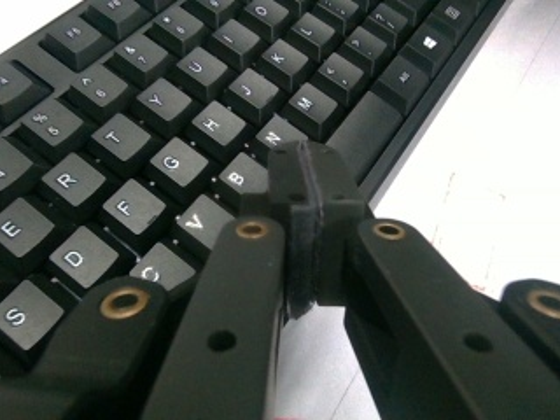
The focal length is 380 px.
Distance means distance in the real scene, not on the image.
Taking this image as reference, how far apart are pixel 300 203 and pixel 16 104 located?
0.097 meters

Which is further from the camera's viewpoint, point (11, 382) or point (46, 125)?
point (46, 125)

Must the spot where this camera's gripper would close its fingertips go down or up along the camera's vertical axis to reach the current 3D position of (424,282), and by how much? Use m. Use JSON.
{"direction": "down", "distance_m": 0.017}

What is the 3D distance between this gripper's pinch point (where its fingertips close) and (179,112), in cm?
4.6

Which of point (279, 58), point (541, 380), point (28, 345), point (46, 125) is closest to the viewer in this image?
point (541, 380)

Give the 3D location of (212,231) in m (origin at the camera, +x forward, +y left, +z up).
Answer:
(0.109, 0.019, -0.006)

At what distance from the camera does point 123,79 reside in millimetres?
125

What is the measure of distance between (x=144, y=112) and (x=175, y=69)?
2.0cm

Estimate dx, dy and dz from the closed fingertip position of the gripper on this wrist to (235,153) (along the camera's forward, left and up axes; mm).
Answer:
(17, 17, 14)

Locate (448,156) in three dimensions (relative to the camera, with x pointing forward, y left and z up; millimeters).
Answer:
(156, -69, 22)

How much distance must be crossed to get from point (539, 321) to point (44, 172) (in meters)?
0.125

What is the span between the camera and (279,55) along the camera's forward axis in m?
0.137

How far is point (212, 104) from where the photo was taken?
125 millimetres

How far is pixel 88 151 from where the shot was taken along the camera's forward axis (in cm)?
11.7

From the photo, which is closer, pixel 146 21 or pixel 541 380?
pixel 541 380

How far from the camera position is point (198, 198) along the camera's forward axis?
0.369 feet

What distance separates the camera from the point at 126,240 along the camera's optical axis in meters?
0.106

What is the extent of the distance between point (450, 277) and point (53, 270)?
0.096 m

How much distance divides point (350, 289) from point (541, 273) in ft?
0.327

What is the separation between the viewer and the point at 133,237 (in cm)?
10.5

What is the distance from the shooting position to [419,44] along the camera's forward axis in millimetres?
152

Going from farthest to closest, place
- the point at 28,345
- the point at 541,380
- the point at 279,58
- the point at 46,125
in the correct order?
the point at 279,58 → the point at 46,125 → the point at 28,345 → the point at 541,380

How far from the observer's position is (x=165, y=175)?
0.113 meters

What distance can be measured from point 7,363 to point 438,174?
15.2 centimetres

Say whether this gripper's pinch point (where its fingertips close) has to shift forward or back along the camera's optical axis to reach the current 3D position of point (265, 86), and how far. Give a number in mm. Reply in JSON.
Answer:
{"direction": "forward", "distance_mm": 23}

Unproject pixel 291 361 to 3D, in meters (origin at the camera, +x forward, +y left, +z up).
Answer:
(0.117, -0.003, -0.047)
